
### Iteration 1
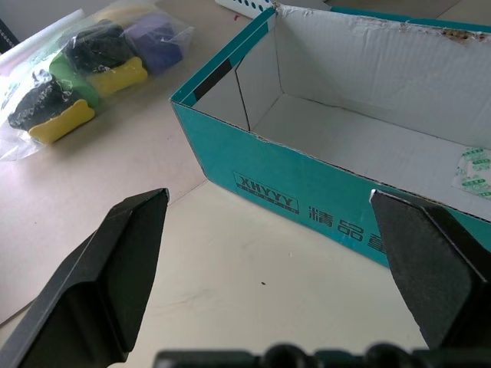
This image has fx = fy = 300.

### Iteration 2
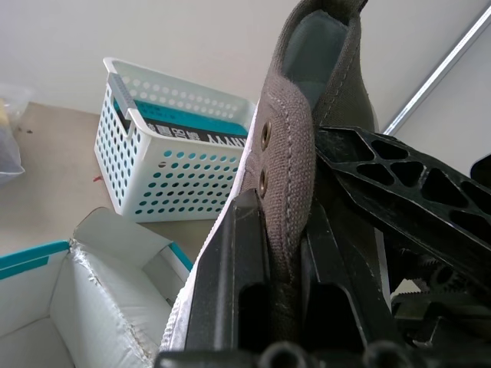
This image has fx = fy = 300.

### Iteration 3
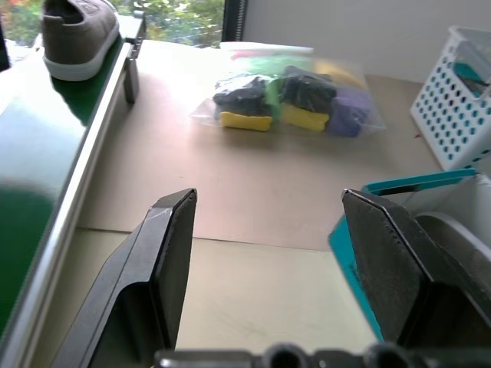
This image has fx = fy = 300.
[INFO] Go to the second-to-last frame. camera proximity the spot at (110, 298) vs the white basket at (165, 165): The spot at (110, 298)
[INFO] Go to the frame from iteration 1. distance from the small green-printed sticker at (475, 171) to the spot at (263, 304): 19.5 centimetres
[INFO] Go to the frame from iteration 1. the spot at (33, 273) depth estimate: 24.0 centimetres
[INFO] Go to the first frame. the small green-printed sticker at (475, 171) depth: 23.7 centimetres
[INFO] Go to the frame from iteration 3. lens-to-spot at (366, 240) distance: 8.5 centimetres
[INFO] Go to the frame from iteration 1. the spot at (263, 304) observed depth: 20.3 centimetres
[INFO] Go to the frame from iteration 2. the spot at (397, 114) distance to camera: 89.7 centimetres
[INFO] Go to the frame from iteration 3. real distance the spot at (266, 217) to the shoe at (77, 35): 27.6 centimetres
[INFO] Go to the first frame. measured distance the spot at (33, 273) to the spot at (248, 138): 20.6 centimetres
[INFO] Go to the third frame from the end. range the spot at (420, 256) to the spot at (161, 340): 17.8 centimetres
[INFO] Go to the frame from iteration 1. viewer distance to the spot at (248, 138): 17.8 centimetres
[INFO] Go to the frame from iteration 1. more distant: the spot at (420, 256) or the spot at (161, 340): The spot at (161, 340)
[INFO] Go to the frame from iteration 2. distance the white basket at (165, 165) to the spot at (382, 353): 30.2 centimetres
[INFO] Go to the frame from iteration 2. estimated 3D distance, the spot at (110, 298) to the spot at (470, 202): 20.4 centimetres
